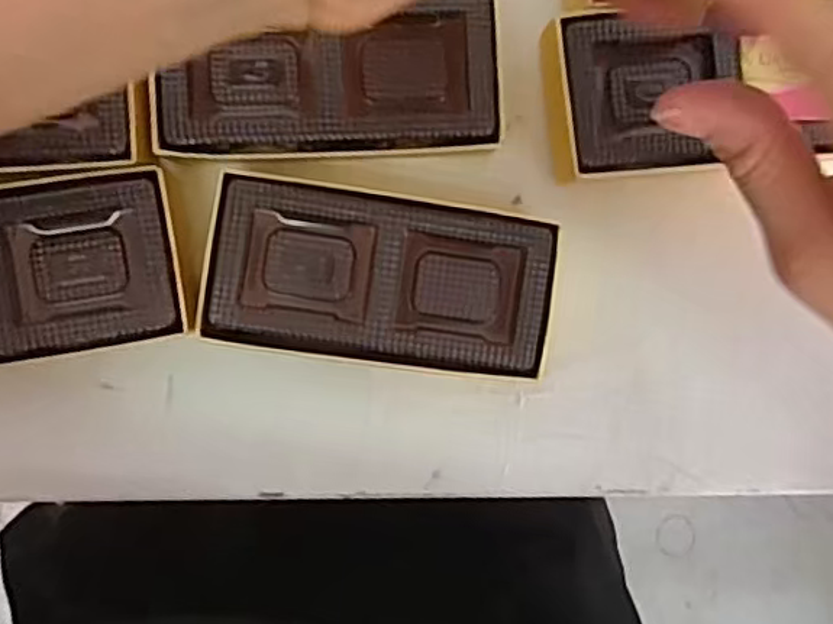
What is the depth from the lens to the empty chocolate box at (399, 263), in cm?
28.8
